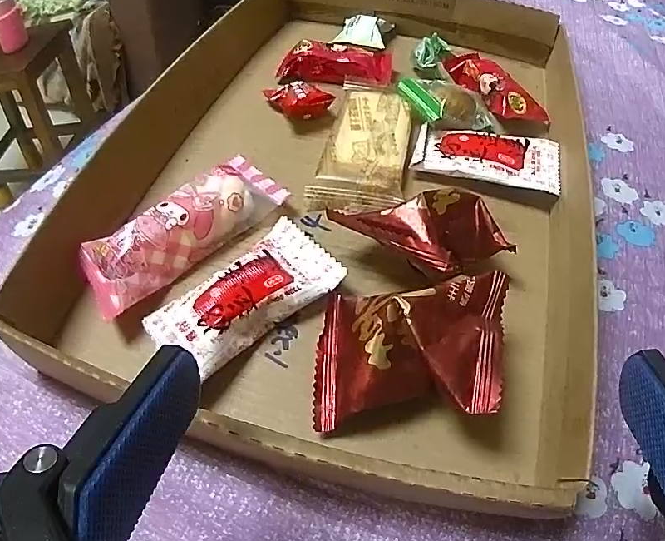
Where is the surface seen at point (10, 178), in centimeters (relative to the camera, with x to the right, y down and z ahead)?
(-100.0, -24.5, 133.0)

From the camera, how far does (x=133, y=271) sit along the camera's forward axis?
19.2cm

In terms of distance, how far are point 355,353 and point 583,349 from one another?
0.075 m

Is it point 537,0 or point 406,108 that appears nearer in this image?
point 406,108

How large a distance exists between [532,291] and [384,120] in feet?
0.374

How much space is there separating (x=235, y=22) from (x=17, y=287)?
207 mm

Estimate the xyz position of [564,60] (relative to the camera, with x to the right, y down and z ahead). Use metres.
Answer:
(0.138, -0.126, 0.268)

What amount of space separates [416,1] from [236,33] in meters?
0.125

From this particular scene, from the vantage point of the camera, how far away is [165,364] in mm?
103

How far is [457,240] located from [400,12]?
8.18 inches

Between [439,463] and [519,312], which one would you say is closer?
[439,463]

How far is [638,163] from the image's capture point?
250mm

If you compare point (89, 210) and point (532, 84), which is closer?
point (89, 210)

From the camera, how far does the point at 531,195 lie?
0.234m

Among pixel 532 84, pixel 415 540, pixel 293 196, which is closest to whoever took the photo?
pixel 415 540

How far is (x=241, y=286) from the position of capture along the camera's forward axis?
184 millimetres

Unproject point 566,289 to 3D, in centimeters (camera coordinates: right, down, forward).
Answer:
(9.0, 0.9, 18.4)

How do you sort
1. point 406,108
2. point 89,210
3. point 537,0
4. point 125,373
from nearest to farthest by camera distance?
point 125,373 < point 89,210 < point 406,108 < point 537,0

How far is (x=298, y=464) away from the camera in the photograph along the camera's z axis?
13.8 centimetres

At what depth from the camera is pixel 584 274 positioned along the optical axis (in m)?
0.170

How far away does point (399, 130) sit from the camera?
248mm

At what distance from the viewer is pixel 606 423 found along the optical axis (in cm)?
16.4

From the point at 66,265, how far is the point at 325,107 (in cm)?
15.2
